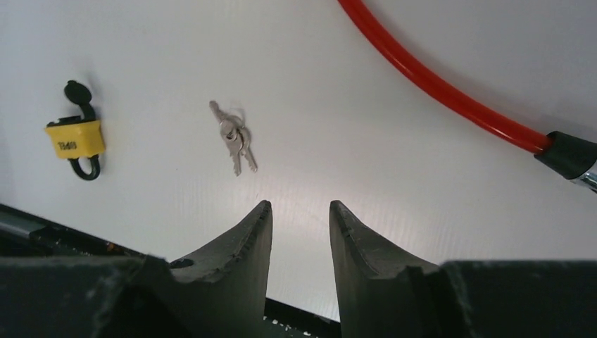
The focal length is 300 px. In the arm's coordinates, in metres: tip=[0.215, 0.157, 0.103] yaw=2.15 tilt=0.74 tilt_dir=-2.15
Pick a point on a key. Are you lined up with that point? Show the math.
Key: pixel (243, 133)
Spot straight below the gripper: (343, 166)
Gap right in the image ~ -0.086 m
Gap up in the image ~ 0.025 m
Image right, in the arm's axes = (cos(yaw), sin(yaw)) = (cos(2.15), sin(2.15)) = (-0.547, 0.837)
Image up, in the arm's axes = (-sin(yaw), cos(yaw)) = (-0.837, -0.547)
Move = gap right * image right + gap up * image up = -0.086 * (-0.547, 0.837) + 0.025 * (-0.837, -0.547) = (0.026, -0.086) m
Target = tip + move = (0.215, 0.157) + (0.026, -0.086) = (0.241, 0.071) m
Distance to move = sqrt(0.026**2 + (-0.086)**2) = 0.090 m
Lined up (within 0.02 m)? 0.090 >= 0.02, so no
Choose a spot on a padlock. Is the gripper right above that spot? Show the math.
Padlock: pixel (75, 133)
Spot straight below the gripper: (343, 166)
Gap right in the image ~ -0.259 m
Gap up in the image ~ 0.025 m
Image right, in the arm's axes = (cos(yaw), sin(yaw)) = (cos(2.15), sin(2.15)) = (-0.547, 0.837)
Image up, in the arm's axes = (-sin(yaw), cos(yaw)) = (-0.837, -0.547)
Move = gap right * image right + gap up * image up = -0.259 * (-0.547, 0.837) + 0.025 * (-0.837, -0.547) = (0.121, -0.230) m
Target = tip + move = (0.215, 0.157) + (0.121, -0.230) = (0.336, -0.073) m
Distance to move = sqrt(0.121**2 + (-0.230)**2) = 0.260 m
Lined up (within 0.02 m)? 0.260 >= 0.02, so no
